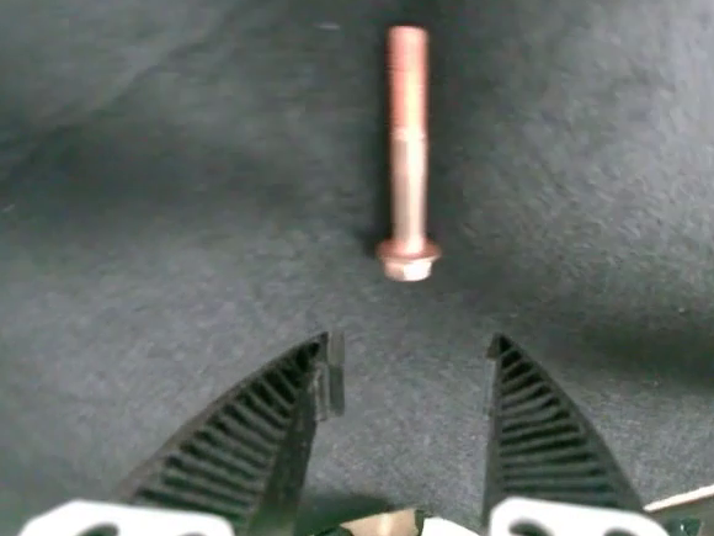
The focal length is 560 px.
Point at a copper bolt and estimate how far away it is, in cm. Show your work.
Pixel: (409, 153)
Opposite edges: (409, 26), (409, 281)
Span in pixels = 281 - 26 = 255 px
True span ≈ 7.2 cm
Depth = focal length * true span / span in pixels = 560 * 7.2 / 255 = 15.8 cm
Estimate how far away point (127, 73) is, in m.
0.16
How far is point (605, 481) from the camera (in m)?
0.09
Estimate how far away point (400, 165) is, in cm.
16.1
